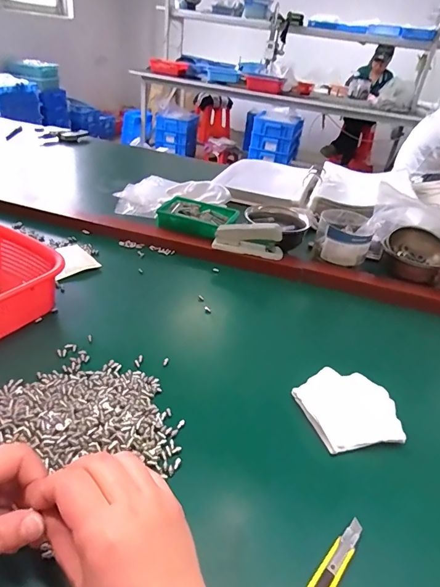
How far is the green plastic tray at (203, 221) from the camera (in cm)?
76.9
